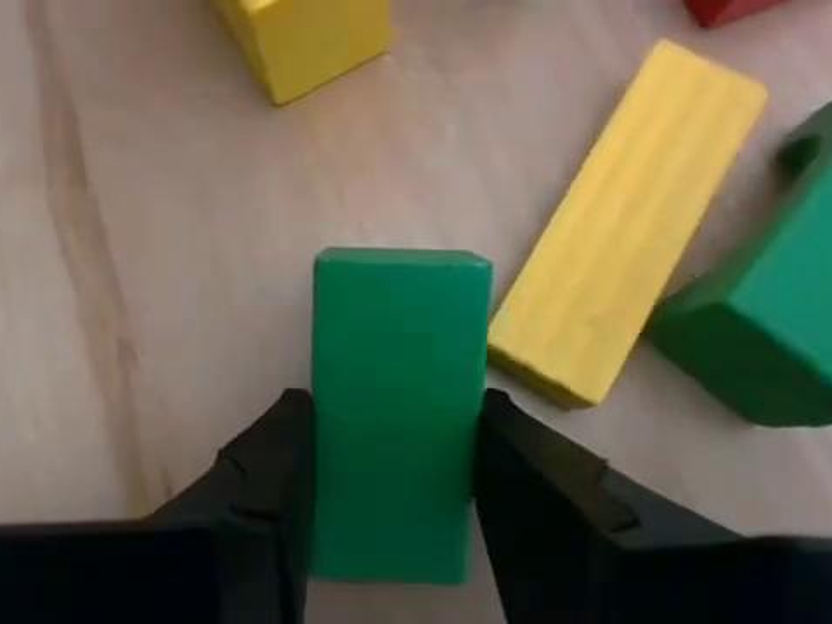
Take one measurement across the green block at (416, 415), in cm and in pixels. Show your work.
Real size ≈ 2.7 cm
Endpoints: (315, 412), (477, 418)
Size in pixels = √((477 - 315)² + (418 - 412)²) = 162 px
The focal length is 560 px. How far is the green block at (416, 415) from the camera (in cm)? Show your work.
Distance from the camera = focal length × real size / size in pixels = 560 × 2.7 / 162 = 9.3 cm
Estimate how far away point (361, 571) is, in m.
0.096
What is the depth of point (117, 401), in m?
0.111
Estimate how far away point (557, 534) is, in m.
0.071
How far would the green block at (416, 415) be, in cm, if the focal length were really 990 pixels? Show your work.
Distance from the camera = focal length × real size / size in pixels = 990 × 2.7 / 162 = 16.5 cm
